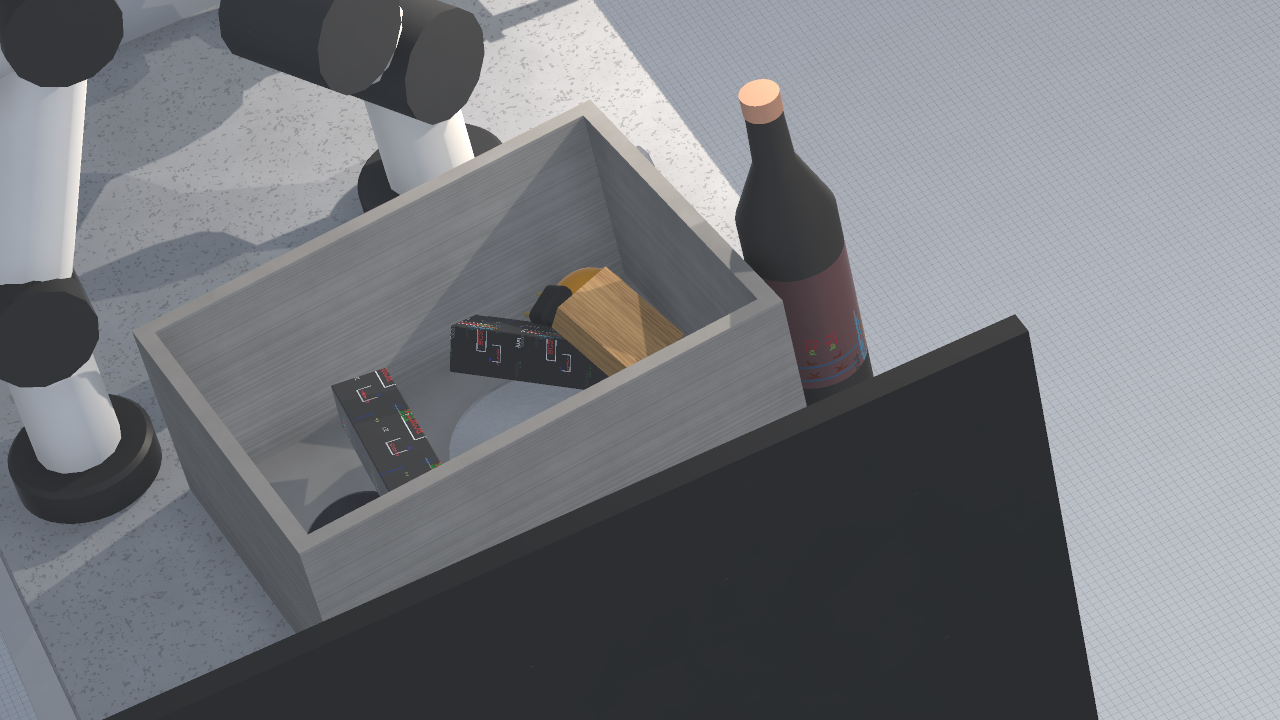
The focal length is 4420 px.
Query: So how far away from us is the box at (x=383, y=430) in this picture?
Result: 3.28 m
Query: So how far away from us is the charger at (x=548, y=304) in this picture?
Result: 3.38 m
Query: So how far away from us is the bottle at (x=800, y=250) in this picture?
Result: 3.24 m
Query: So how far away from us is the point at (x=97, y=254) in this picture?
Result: 3.67 m
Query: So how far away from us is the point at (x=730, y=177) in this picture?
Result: 4.96 m
